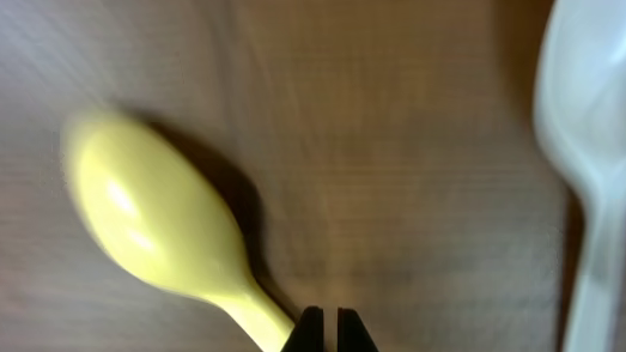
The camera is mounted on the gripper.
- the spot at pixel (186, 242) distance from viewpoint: 9.3 cm
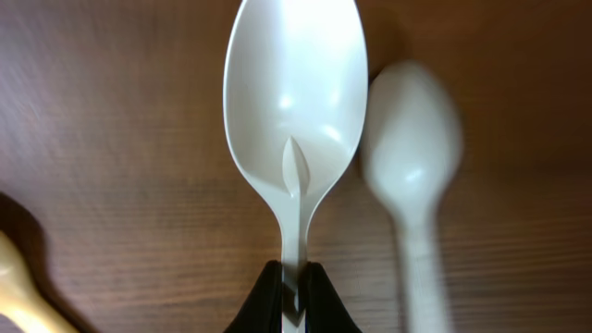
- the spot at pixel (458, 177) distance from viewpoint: 12.1 cm
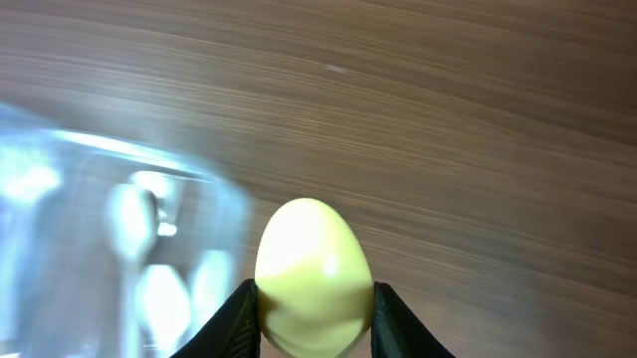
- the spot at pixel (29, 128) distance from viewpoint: 30.2 cm
